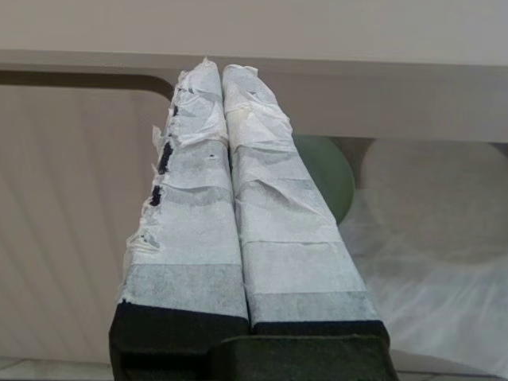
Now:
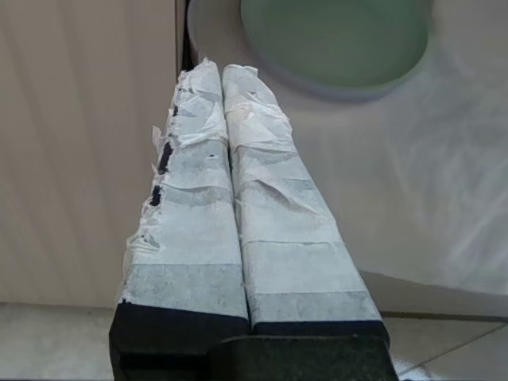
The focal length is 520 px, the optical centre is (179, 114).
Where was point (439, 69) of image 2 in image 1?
[361, 217]
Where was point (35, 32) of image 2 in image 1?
[90, 241]
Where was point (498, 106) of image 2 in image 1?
[400, 247]
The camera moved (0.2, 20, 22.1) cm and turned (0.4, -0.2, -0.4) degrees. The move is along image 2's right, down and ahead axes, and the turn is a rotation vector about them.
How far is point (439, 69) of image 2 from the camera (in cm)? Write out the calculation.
In image 1: (361, 217)
Lens distortion: small
Without the rotation = (361, 217) rotated by (-0.4, 0.2, 0.4) degrees = (363, 222)
Disparity in y = 222 − 69 = 153 px
Pixels from centre = 222 − 114 = 108 px
Depth = (focal length × move down − pixels from centre × move ahead) ÷ disparity = (520 × 20 − 108 × 22.1) ÷ 153 = (10400 − 2386.8) ÷ 153 = 8013.2 ÷ 153 = 52.4 cm
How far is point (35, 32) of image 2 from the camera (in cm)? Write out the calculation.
In image 1: (90, 241)
Lens distortion: small
Without the rotation = (90, 241) rotated by (-0.4, 0.2, 0.4) degrees = (91, 244)
Disparity in y = 244 − 32 = 212 px
Pixels from centre = 244 − 114 = 130 px
Depth = (focal length × move down − pixels from centre × move ahead) ÷ disparity = (520 × 20 − 130 × 22.1) ÷ 212 = (10400 − 2873) ÷ 212 = 7527 ÷ 212 = 35.5 cm
